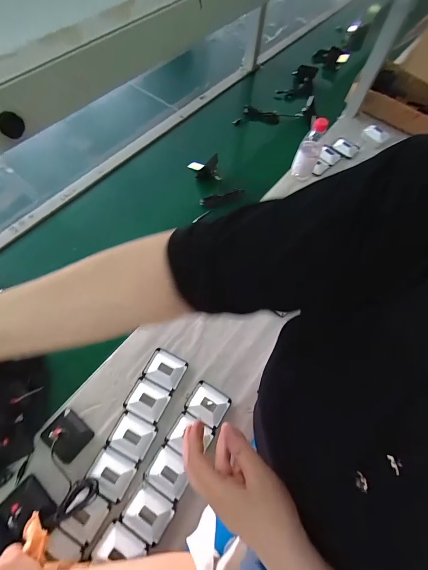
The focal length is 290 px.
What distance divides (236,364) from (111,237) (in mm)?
572

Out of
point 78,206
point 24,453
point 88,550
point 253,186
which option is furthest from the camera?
point 253,186

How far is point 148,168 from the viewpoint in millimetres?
977

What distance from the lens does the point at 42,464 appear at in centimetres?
54.2

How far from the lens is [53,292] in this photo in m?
0.264

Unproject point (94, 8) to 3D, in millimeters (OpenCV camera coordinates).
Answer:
(-129, -300, 315)

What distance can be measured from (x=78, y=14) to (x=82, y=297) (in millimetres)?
319

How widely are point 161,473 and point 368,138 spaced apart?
119.9 cm

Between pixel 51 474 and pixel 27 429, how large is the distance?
9.5cm

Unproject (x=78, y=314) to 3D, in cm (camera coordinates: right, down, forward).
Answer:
(-12.8, 2.8, 27.5)

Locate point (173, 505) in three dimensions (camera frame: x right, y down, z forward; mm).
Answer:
(-73, 397, 522)

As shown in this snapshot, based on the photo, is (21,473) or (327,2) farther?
(327,2)

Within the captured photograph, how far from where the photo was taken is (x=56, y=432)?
518mm

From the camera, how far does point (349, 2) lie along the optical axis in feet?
6.188

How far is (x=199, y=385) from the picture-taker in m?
0.623

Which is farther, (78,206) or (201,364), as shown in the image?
(78,206)

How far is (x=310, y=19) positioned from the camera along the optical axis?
1.566 meters

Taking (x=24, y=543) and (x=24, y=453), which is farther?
(x=24, y=453)

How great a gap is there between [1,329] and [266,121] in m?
1.112

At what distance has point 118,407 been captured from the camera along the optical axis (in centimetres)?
58.8

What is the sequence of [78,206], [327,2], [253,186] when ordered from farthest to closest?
[327,2]
[253,186]
[78,206]

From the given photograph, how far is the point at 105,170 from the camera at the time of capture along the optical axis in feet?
2.816

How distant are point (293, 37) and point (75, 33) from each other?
183.9cm
